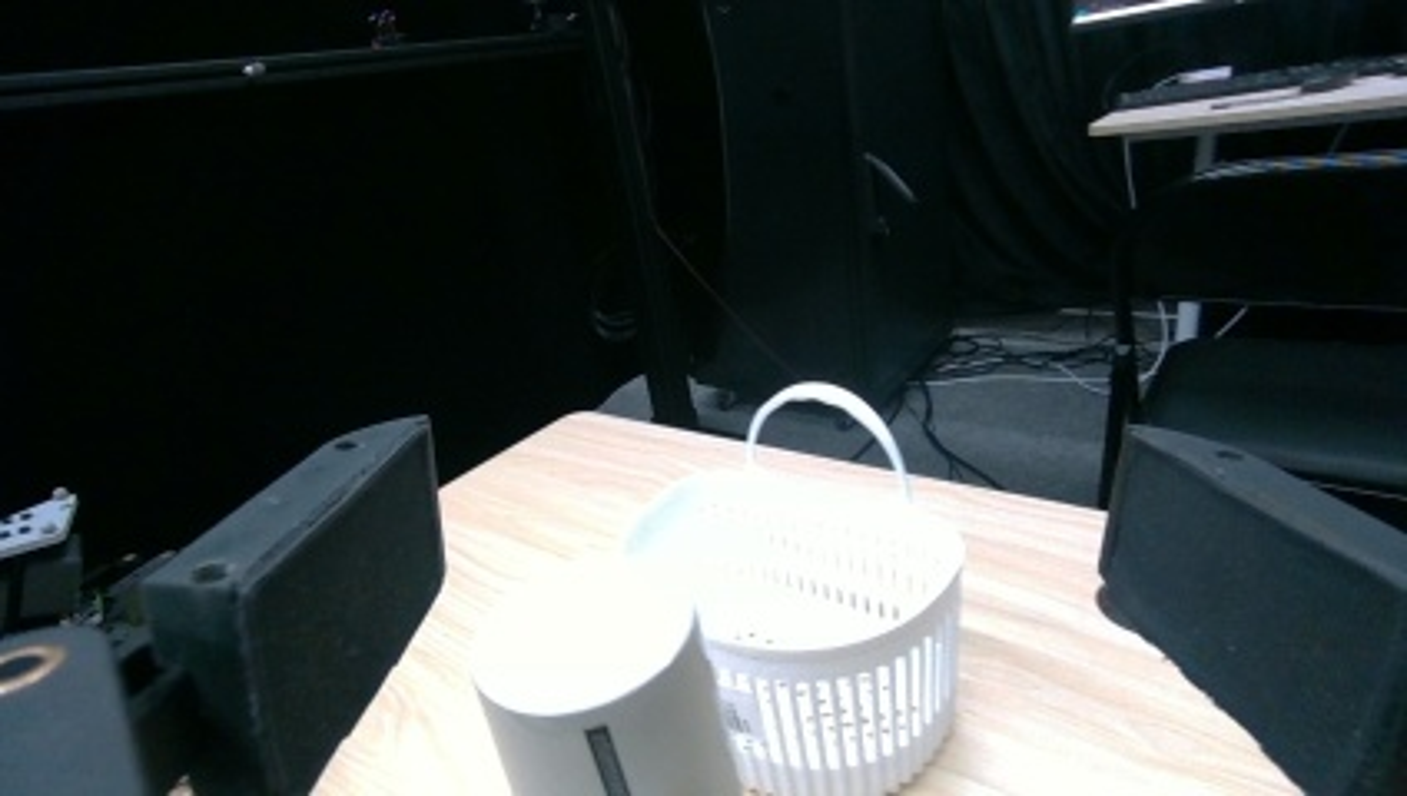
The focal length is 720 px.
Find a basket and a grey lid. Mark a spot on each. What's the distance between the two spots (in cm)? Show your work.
Basket: pixel (831, 611), depth ≈ 39.7 cm
Grey lid: pixel (605, 698), depth ≈ 15.4 cm
Offset in the image plane ≈ 10.7 cm
Depth offset = 39.7 − 15.4 = 24.3 cm
Total distance = √(offset in the image plane² + depth offset²) = √(10.7² + 24.3²) = 26.6 cm
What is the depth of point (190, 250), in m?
1.08
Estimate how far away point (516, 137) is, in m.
1.55
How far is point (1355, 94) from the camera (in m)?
1.13
